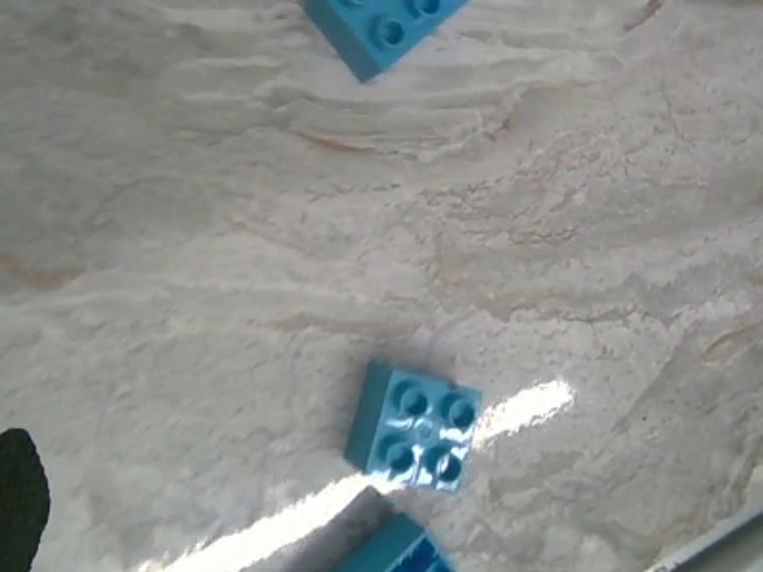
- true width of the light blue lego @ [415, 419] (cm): 4
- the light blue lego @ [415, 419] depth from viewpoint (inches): 9
